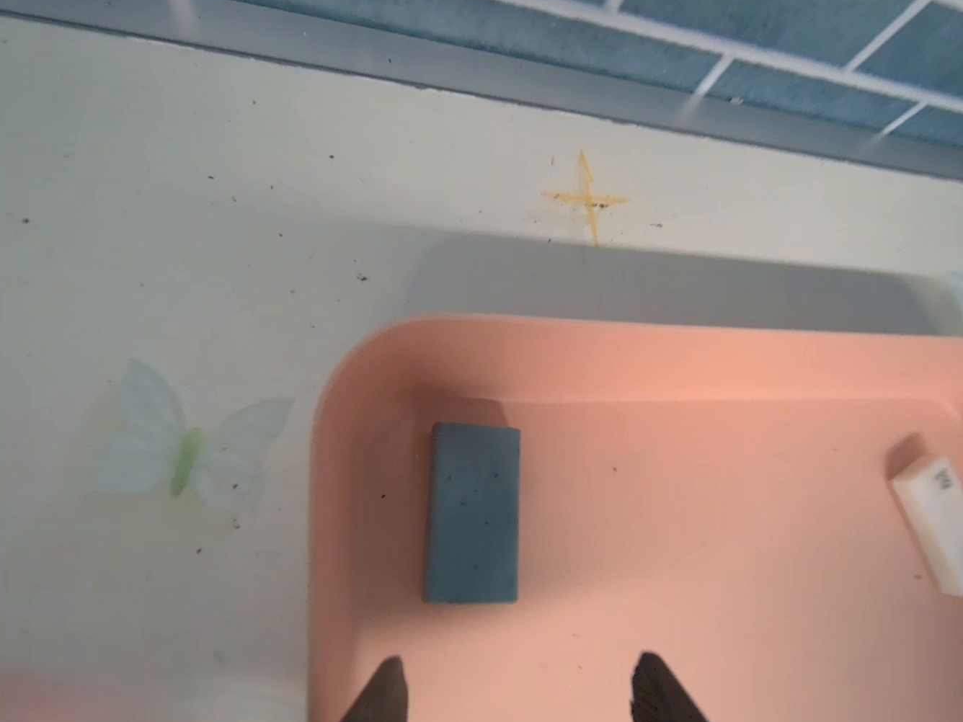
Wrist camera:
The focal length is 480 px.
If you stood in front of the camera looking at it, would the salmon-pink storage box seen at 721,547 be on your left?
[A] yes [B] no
[A]
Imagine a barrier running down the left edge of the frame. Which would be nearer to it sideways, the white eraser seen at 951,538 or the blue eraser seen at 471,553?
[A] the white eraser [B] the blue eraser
[B]
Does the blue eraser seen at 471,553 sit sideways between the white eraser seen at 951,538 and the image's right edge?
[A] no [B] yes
[A]
